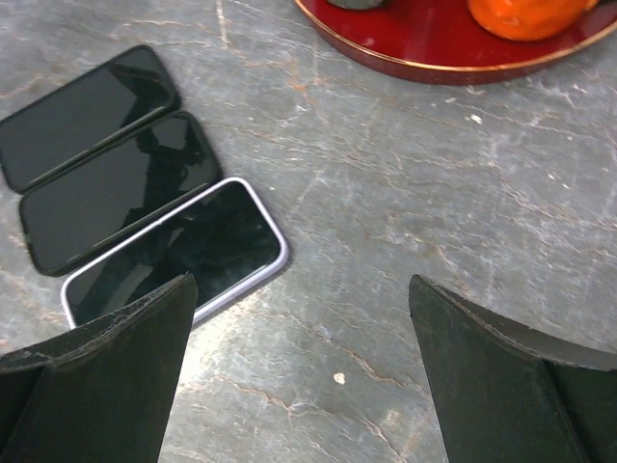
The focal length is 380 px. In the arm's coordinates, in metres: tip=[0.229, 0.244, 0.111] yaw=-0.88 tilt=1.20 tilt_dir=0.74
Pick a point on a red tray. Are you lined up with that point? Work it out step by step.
Red tray: at (422, 40)
Spot straight below the gripper: (322, 314)
Gap right in the image ≈ 0.082 m
Gap up in the image ≈ 0.205 m
Image right, in the arm's axes = (cos(yaw), sin(yaw)) = (cos(-0.88), sin(-0.88)) = (0.637, -0.771)
Image up, in the arm's axes = (-sin(yaw), cos(yaw)) = (0.771, 0.637)
Move = gap right * image right + gap up * image up = 0.082 * (0.637, -0.771) + 0.205 * (0.771, 0.637) = (0.210, 0.067) m
Target = tip + move = (0.229, 0.244) + (0.210, 0.067) = (0.439, 0.311) m
Distance to move = sqrt(0.210^2 + 0.067^2) = 0.220 m
Lined up (within 0.02 m)? 0.220 >= 0.02, so no
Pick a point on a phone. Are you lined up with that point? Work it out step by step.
Phone: at (222, 236)
Spot straight below the gripper: (322, 314)
Gap right in the image ≈ -0.067 m
Gap up in the image ≈ 0.051 m
Image right, in the arm's axes = (cos(yaw), sin(yaw)) = (cos(-0.88), sin(-0.88)) = (0.637, -0.771)
Image up, in the arm's axes = (-sin(yaw), cos(yaw)) = (0.771, 0.637)
Move = gap right * image right + gap up * image up = -0.067 * (0.637, -0.771) + 0.051 * (0.771, 0.637) = (-0.003, 0.084) m
Target = tip + move = (0.229, 0.244) + (-0.003, 0.084) = (0.226, 0.328) m
Distance to move = sqrt((-0.003)^2 + 0.084^2) = 0.084 m
Lined up (within 0.02 m)? 0.084 >= 0.02, so no
